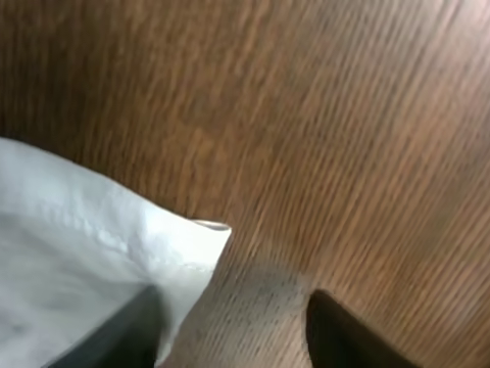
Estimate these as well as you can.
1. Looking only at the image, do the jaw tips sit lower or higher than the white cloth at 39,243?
lower
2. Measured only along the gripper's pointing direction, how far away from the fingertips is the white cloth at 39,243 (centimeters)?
around 0.6 cm
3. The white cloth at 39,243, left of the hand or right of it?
left
